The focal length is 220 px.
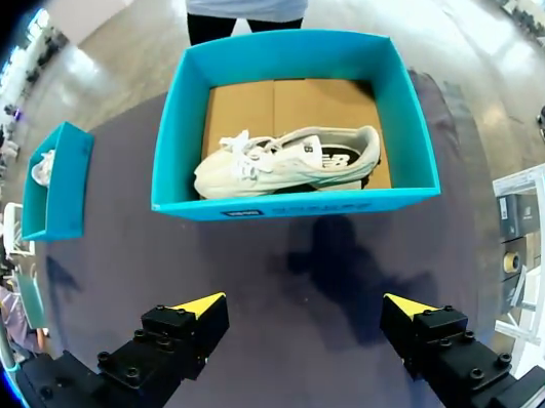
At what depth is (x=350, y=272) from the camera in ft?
1.111

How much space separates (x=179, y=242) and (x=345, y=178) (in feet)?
1.039

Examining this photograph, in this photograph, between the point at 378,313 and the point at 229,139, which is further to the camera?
the point at 378,313

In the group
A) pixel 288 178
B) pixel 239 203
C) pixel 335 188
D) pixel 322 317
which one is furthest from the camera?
pixel 322 317

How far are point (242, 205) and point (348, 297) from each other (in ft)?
0.802

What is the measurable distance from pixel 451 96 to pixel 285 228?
1.775 ft

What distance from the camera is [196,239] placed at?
38.1 centimetres

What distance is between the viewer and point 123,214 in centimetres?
41.3

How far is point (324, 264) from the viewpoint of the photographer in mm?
346

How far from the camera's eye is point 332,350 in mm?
318

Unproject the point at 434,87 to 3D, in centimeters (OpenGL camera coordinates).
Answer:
(39.2, 31.2, -37.4)

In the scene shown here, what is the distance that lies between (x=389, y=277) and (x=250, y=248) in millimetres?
252

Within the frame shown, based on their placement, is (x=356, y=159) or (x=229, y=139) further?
(x=356, y=159)

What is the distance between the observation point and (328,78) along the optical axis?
1.296 feet

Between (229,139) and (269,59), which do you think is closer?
(229,139)

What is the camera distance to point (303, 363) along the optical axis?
32.0 cm

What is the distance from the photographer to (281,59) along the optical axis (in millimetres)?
349

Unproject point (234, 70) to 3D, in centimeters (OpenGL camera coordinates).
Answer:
(-8.7, 27.2, -37.6)

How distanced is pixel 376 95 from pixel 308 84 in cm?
14.2

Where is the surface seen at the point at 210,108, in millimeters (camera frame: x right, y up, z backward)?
(-136, 203, -417)

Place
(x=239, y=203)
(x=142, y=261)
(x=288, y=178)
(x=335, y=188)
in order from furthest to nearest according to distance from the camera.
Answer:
1. (x=142, y=261)
2. (x=335, y=188)
3. (x=288, y=178)
4. (x=239, y=203)

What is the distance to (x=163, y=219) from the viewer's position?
1.299ft

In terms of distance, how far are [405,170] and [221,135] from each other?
33.9 cm
